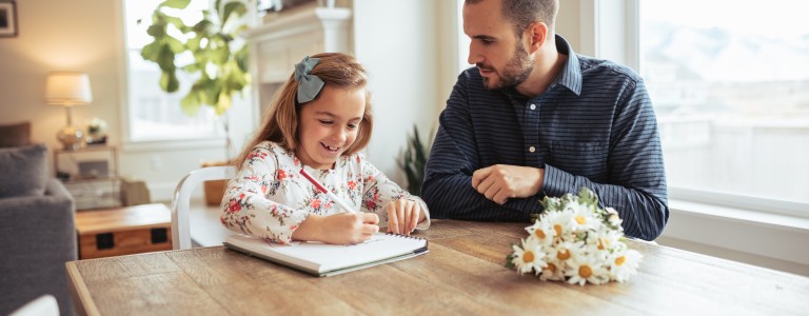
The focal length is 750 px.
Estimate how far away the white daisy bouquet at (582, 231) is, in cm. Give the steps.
Opposite edges: (507, 257), (643, 257)
Actual size ≈ 20.1 cm
Apparent size = 643 - 507 = 136 px
Depth = focal length · actual size / apparent size = 750 · 20.1 / 136 = 110.8 cm
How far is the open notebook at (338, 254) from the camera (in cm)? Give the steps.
Opposite edges: (226, 247), (428, 245)
Actual size ≈ 35.0 cm
Apparent size = √((428 - 226)² + (247 - 245)²) = 202 px
Depth = focal length · actual size / apparent size = 750 · 35.0 / 202 = 130.0 cm
